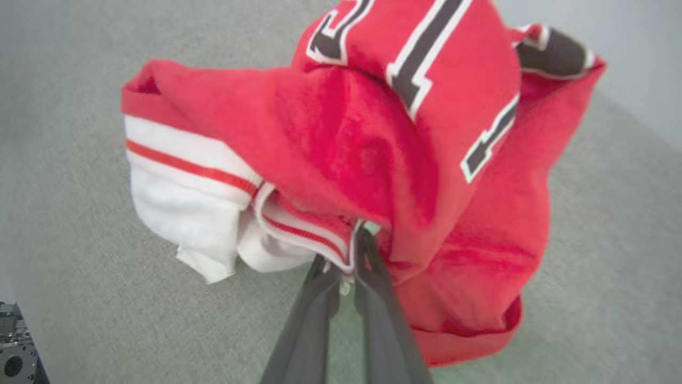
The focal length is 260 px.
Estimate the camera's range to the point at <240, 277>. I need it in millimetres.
around 152 millimetres

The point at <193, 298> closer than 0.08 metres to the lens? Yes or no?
no

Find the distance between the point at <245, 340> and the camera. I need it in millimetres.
around 141 millimetres

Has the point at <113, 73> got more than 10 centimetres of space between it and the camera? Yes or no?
yes

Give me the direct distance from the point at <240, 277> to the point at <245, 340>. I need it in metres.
around 0.034 metres

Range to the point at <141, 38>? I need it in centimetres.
around 23.9 centimetres

